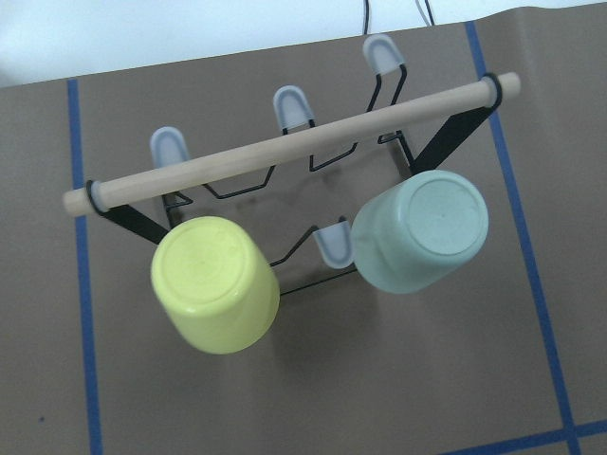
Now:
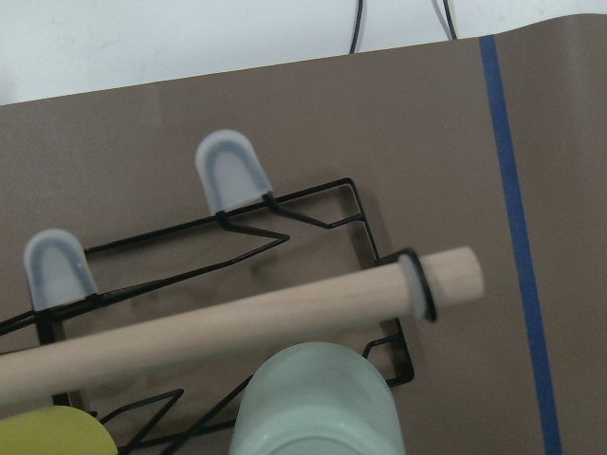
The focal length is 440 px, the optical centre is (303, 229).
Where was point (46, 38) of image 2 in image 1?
[118, 29]
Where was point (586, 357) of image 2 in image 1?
[549, 218]
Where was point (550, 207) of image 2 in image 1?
[518, 125]
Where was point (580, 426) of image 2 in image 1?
[550, 261]
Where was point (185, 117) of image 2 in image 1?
[267, 73]
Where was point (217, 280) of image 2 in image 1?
[301, 184]
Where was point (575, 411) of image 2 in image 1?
[546, 253]
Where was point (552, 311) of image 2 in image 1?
[525, 190]
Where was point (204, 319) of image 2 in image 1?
[397, 108]
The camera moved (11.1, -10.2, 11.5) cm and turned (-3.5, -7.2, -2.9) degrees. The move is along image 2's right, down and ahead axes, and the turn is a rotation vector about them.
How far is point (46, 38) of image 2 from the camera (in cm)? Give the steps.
Match in image 1: (118, 29)
Lens distortion: small
Corrected for the turn = (118, 29) rotated by (3.5, 7.2, 2.9) degrees = (186, -3)
Disparity in x = 186 - 46 = 140 px
Pixels from centre = 186 - 303 = -117 px
Depth = (focal length * move right - pixels from centre * move ahead) / disparity = (440 * 11.1 - (-117) * 11.5) / 140 = (4884 - (-1345.5)) / 140 = 6229.5 / 140 = 44.5 cm
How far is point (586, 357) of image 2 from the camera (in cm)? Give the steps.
Match in image 1: (549, 218)
Lens distortion: small
Corrected for the turn = (549, 218) rotated by (3.5, 7.2, 2.9) degrees = (629, 204)
Disparity in y = 204 - 357 = -153 px
Pixels from centre = 204 - 229 = -25 px
Depth = (focal length * move down - pixels from centre * move ahead) / disparity = (440 * (-10.2) - (-25) * 11.5) / (-153) = (-4488 - (-287.5)) / (-153) = -4200.5 / (-153) = 27.5 cm
